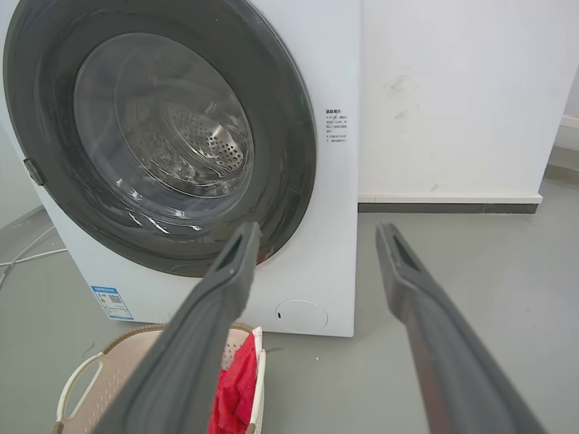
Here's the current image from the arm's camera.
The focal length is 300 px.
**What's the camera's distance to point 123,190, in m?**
About 0.569 metres.

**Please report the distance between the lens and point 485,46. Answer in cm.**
The camera is 78.8 centimetres from point 485,46.

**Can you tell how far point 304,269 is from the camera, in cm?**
I'd estimate 56.5 centimetres.

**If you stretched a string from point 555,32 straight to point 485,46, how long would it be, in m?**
About 0.188 metres apart.

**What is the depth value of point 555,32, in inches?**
Point 555,32 sits about 28.9 inches away.

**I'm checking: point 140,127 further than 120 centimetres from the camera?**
no

